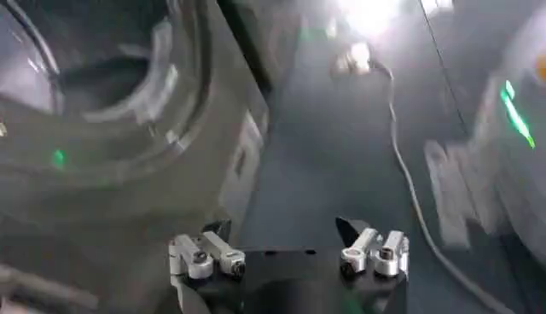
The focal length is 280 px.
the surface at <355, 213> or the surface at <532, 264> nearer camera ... the surface at <532, 264>
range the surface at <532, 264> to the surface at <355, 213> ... 27.8 centimetres
